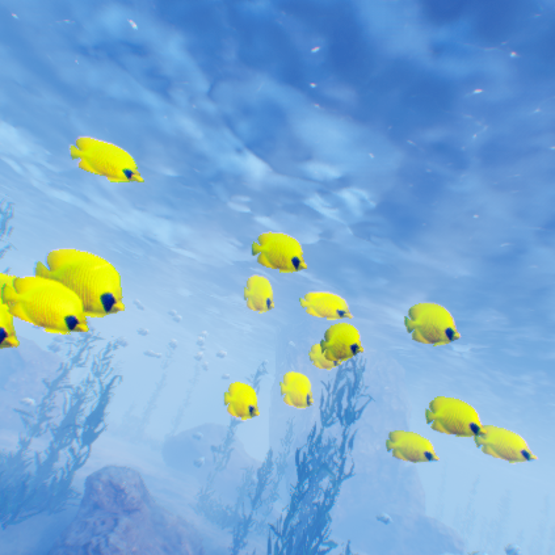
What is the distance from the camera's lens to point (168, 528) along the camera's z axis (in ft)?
40.6

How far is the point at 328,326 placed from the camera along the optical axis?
29.2 m

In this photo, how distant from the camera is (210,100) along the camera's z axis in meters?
13.4

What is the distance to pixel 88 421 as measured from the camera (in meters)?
13.0

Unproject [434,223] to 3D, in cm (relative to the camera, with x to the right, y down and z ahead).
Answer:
(538, -173, 1433)

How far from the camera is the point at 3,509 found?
10.8 m

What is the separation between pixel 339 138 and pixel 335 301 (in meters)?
8.08

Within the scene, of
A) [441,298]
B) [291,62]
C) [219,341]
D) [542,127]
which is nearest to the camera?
[542,127]

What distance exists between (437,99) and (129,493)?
535 inches

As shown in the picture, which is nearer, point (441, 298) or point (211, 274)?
point (441, 298)

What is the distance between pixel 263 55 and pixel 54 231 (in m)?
27.5

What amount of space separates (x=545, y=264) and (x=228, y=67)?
11.6 m

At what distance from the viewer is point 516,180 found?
11.3 metres

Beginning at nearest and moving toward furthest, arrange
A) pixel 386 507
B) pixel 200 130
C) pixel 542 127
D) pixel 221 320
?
1. pixel 542 127
2. pixel 200 130
3. pixel 386 507
4. pixel 221 320

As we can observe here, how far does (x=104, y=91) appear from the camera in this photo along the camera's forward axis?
15.1 meters

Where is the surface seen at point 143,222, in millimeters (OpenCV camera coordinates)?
(-7384, -2859, 24570)

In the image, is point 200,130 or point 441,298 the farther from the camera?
point 441,298

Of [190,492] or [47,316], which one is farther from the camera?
[190,492]

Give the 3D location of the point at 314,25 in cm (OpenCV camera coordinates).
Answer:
(85, -537, 994)

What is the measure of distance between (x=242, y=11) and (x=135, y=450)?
93.0 feet

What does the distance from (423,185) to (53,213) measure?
2510 cm

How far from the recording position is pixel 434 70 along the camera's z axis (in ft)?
31.6

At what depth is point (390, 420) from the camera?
28.0 metres
